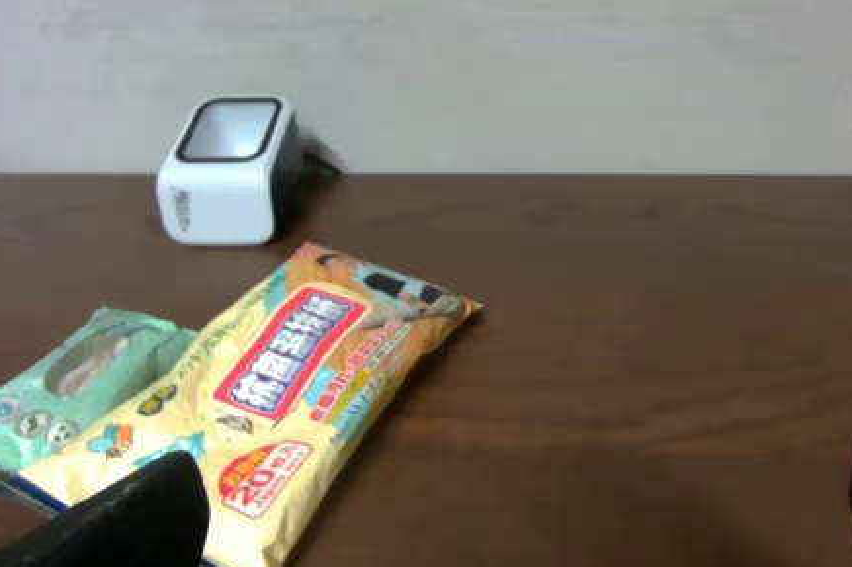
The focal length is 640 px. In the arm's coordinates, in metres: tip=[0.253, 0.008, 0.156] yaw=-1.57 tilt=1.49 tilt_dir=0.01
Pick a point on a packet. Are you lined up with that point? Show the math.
Packet: at (126, 347)
Going straight down, the gripper lands: below the picture
Offset right in the picture: about -0.206 m
Offset up in the picture: about 0.199 m
Picture right, in the arm's axes = (cos(yaw), sin(yaw)) = (cos(-1.57), sin(-1.57)) = (0.001, -1.000)
Picture up, in the arm's axes = (-sin(yaw), cos(yaw)) = (1.000, 0.001)
Move = offset right * picture right + offset up * picture up = -0.206 * (0.001, -1.000) + 0.199 * (1.000, 0.001) = (0.199, 0.206) m
Goal = tip + move = (0.253, 0.008) + (0.199, 0.206) = (0.452, 0.214) m
Length of the move = sqrt(0.199^2 + 0.206^2) = 0.286 m
Lined up (within 0.02 m)? 0.286 >= 0.02, so no
